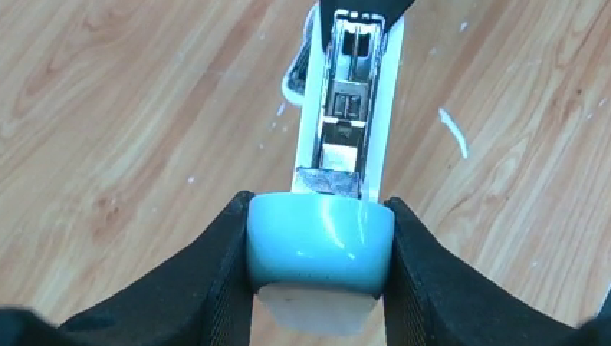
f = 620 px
Q1. How far into the scene is the point at column 505, row 88, counting from the camera?
A. 0.364 m
B. 0.714 m
A1. A

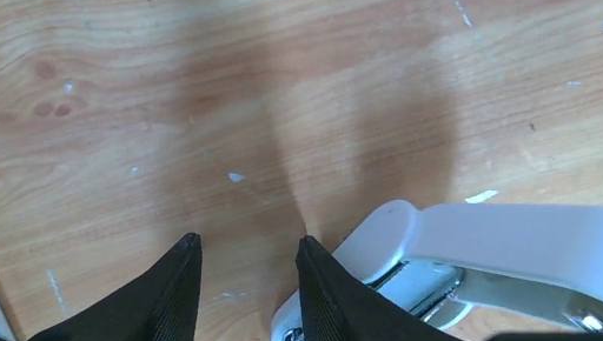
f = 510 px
Q2. How far into the scene is the point at column 216, row 60, counting from the camera?
A. 0.212 m
B. 0.131 m
C. 0.082 m
A2. B

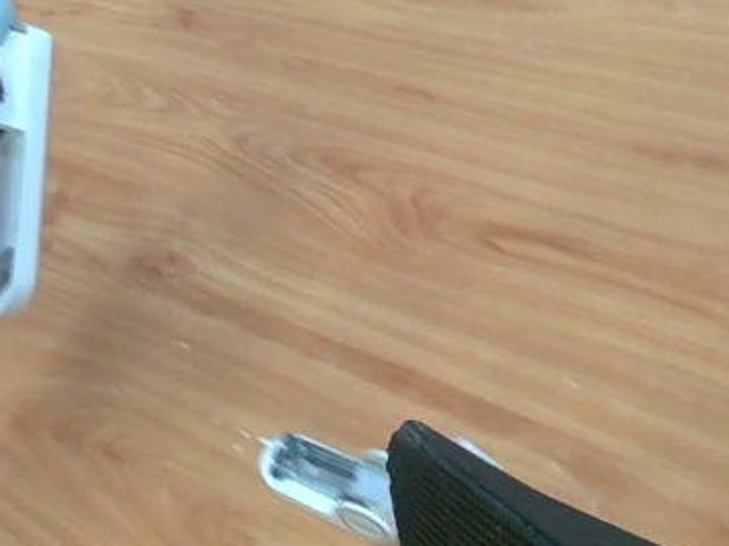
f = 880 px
Q3. How far into the scene is the point at column 248, row 51, counting from the camera?
A. 0.912 m
B. 0.565 m
C. 0.350 m
D. 0.217 m
A3. B

